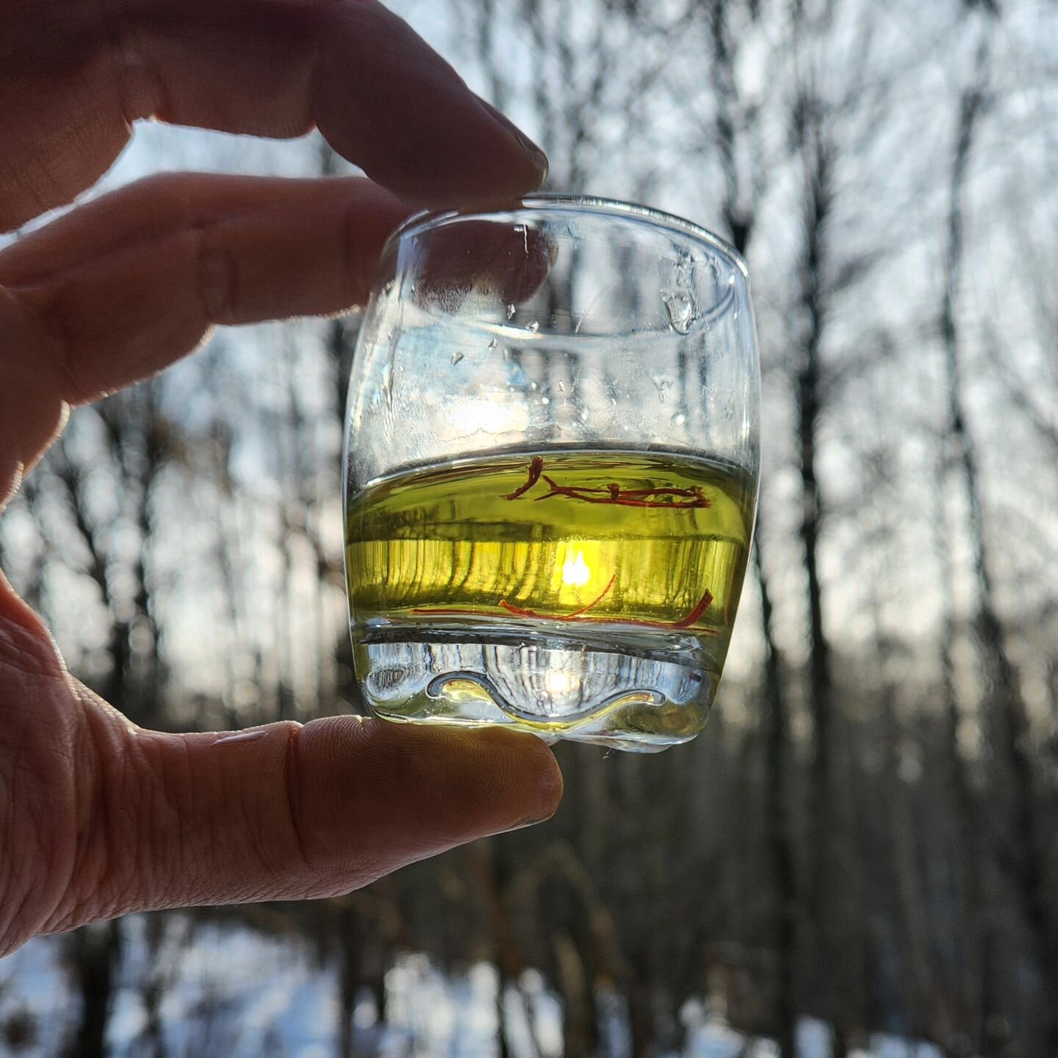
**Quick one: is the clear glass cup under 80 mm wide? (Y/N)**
Y

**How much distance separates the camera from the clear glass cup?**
180 mm

